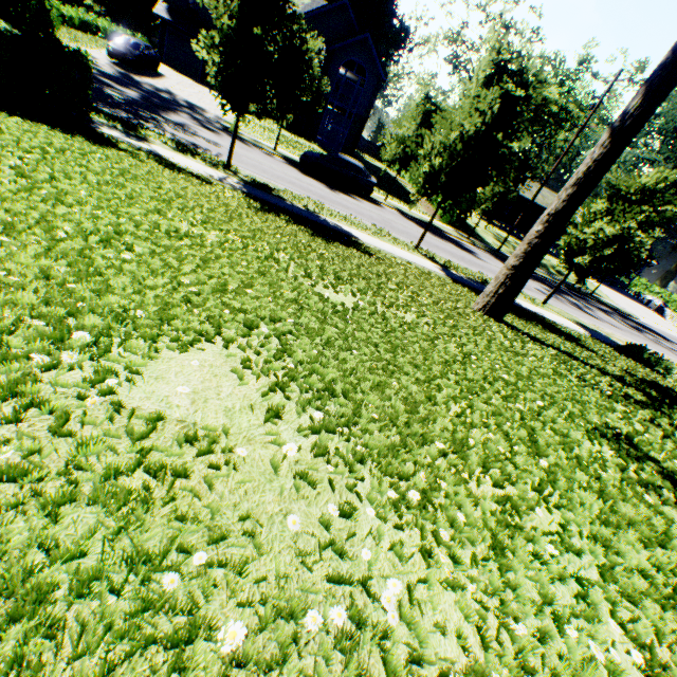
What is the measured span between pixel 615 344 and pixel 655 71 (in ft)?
40.9

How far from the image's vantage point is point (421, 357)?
13.9 feet

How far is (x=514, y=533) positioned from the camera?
2246mm

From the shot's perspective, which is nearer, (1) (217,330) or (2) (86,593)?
(2) (86,593)

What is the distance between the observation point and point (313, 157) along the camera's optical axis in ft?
66.2

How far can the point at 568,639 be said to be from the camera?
5.89 ft

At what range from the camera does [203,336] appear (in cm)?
288

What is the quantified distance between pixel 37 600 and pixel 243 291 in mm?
3017

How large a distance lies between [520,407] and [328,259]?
4.65 meters

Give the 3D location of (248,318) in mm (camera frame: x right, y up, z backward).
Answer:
(-884, 191, -3309)

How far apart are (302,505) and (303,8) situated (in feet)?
149

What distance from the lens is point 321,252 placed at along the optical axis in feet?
25.6

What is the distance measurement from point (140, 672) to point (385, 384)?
254 centimetres

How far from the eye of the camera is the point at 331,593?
152 cm

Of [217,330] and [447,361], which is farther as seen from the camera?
[447,361]

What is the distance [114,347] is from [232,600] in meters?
1.79

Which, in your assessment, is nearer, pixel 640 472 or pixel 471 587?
pixel 471 587

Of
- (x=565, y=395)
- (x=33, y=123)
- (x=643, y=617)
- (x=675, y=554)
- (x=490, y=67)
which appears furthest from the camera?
(x=490, y=67)

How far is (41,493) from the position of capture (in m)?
1.41

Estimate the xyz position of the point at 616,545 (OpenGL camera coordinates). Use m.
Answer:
(2.12, -1.58, -2.58)

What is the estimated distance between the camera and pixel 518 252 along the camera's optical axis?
8422 millimetres

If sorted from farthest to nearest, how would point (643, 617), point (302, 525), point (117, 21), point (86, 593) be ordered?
1. point (117, 21)
2. point (643, 617)
3. point (302, 525)
4. point (86, 593)

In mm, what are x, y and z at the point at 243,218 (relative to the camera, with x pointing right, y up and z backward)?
(-2147, 2723, -7676)
